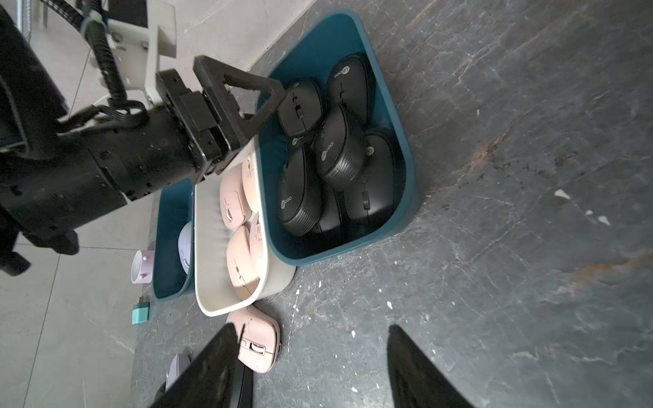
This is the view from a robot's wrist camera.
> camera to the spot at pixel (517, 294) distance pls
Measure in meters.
0.168 metres.
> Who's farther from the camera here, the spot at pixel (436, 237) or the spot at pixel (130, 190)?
The spot at pixel (436, 237).
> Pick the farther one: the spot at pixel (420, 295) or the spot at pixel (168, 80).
The spot at pixel (420, 295).
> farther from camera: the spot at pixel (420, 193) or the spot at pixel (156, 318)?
The spot at pixel (156, 318).
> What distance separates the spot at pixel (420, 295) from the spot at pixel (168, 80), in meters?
0.257 metres.
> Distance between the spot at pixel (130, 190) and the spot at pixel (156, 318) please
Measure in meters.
0.545 metres.
